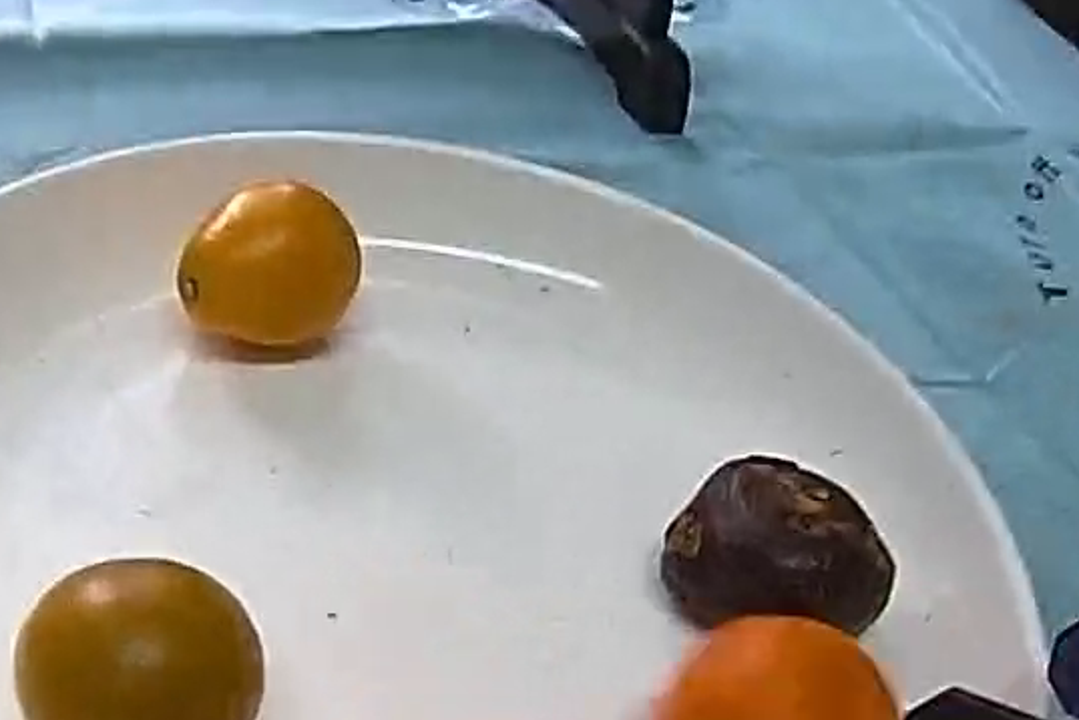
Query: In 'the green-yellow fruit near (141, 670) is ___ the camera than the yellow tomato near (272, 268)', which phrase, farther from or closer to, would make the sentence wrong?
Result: Farther from.
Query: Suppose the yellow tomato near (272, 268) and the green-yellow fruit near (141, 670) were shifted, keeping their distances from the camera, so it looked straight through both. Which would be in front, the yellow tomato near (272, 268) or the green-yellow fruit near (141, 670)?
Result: The green-yellow fruit.
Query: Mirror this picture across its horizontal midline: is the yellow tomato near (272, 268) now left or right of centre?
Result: Left.
